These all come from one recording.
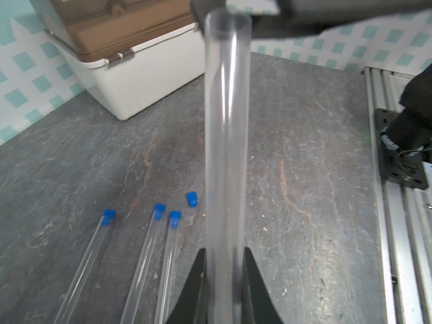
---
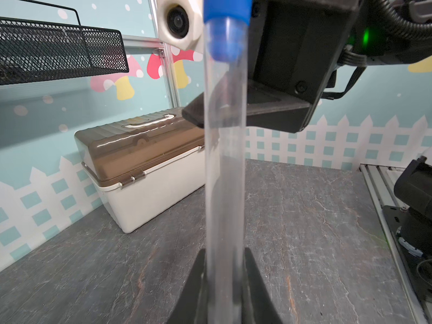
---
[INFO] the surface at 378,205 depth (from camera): 42.5 cm
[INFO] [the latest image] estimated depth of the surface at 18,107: 43.1 cm
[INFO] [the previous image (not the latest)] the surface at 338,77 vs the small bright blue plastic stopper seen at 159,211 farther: the surface at 338,77
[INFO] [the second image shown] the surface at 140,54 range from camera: 68.5 cm
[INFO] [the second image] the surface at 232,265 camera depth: 6.9 cm
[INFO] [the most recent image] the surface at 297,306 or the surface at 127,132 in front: the surface at 297,306
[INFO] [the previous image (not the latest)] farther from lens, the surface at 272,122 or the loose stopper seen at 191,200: the surface at 272,122
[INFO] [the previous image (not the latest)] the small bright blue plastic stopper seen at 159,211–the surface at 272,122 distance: 29.7 cm
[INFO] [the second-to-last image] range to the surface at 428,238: 26.2 cm
